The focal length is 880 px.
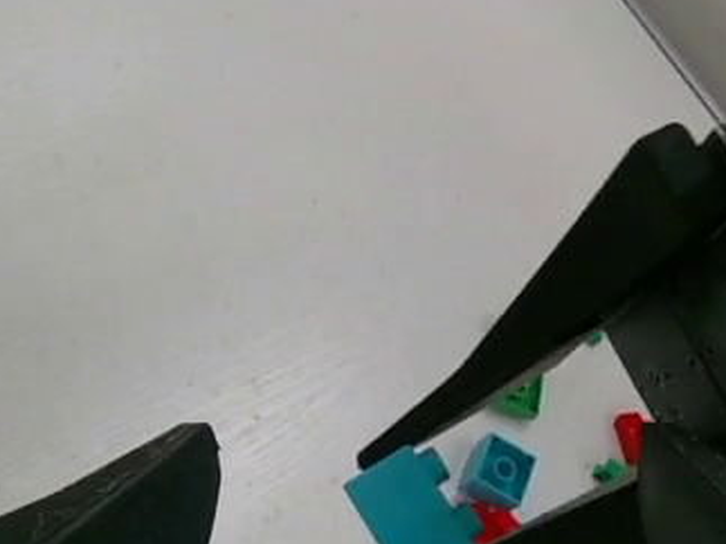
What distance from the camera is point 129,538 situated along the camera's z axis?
0.113 m

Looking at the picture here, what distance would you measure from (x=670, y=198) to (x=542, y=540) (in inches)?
3.39

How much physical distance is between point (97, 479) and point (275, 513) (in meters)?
0.340

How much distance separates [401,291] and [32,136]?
0.222m

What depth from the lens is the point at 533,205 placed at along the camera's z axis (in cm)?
61.1

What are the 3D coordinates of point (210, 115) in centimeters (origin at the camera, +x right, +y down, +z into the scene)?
(-9.1, -9.3, 55.2)

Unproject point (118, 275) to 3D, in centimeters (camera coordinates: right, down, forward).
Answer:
(-12.8, 0.3, 48.2)

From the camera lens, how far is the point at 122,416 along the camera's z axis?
44.5 centimetres

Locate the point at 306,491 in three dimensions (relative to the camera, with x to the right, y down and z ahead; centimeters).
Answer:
(-2.9, 11.5, 45.7)

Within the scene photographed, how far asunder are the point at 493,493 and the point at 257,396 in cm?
13.8

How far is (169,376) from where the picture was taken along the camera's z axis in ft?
1.522

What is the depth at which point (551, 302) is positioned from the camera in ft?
0.628

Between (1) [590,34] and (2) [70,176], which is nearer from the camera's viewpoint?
(2) [70,176]

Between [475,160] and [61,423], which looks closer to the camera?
[61,423]

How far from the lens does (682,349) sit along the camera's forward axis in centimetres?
20.3

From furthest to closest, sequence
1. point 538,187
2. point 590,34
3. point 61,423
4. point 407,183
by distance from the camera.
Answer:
point 590,34
point 538,187
point 407,183
point 61,423

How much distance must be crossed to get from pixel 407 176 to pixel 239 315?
158mm

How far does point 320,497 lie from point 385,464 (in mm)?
259

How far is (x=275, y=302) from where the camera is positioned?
50.6 cm

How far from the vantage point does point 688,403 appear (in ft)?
0.696

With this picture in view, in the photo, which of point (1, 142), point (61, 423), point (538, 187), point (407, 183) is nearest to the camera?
point (61, 423)

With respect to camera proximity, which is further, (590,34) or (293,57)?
(590,34)

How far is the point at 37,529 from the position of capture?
100mm
